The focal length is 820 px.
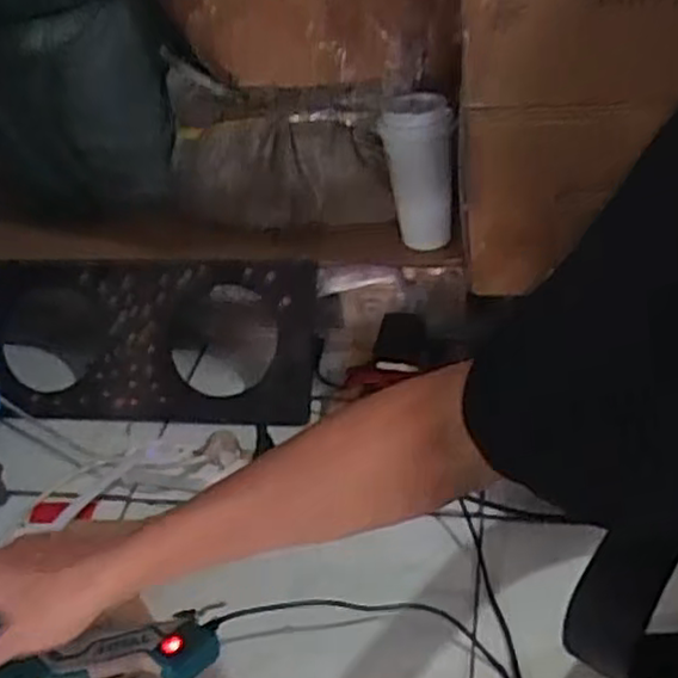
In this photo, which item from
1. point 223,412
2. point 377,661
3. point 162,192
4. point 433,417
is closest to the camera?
point 433,417

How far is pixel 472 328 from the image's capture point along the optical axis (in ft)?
3.373

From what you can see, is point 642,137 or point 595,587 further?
point 642,137

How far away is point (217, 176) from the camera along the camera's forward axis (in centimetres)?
116.2

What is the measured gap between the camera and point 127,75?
109.8 centimetres

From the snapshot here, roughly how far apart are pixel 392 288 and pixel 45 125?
52.6 centimetres

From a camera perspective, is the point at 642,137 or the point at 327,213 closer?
the point at 642,137

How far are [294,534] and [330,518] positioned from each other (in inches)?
1.16

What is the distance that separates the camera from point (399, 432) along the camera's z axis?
0.432 m

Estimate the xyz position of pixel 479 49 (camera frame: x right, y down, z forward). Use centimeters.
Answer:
(13.6, -27.4, 80.7)

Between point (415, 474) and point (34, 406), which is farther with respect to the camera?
point (34, 406)

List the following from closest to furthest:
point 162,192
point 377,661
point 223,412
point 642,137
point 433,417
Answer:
point 433,417, point 377,661, point 642,137, point 223,412, point 162,192

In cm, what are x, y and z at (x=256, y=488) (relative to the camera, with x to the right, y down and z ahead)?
(-4.6, 8.4, 45.4)

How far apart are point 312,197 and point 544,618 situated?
22.72 inches

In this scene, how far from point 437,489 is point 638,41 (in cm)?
55.5

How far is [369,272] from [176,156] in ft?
1.112

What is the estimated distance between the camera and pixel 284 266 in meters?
1.012

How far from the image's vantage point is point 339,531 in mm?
471

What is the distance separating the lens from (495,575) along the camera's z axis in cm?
80.9

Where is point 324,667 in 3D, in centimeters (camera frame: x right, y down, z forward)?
(-1.4, 30.1, 72.7)

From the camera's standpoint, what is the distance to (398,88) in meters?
1.066

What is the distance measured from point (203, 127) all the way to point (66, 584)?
73.4 centimetres

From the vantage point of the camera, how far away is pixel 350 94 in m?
1.045
